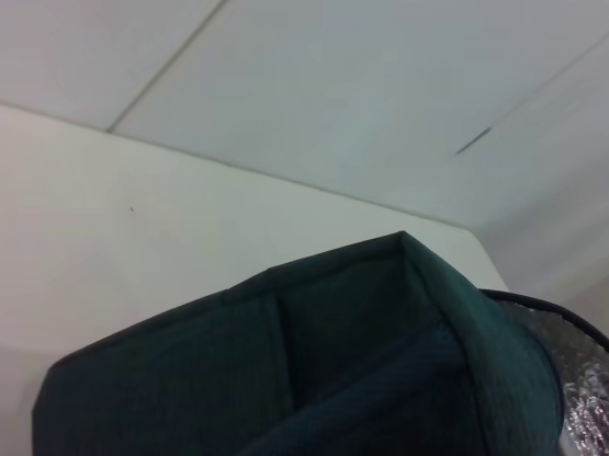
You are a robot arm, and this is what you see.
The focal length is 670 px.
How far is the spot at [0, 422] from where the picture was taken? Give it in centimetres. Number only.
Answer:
30
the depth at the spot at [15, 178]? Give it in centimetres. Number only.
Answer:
39
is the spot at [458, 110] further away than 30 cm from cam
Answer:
yes
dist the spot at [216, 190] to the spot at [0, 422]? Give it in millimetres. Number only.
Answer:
271
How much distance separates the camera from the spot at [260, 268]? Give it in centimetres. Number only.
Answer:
52
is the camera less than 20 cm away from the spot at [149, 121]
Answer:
no
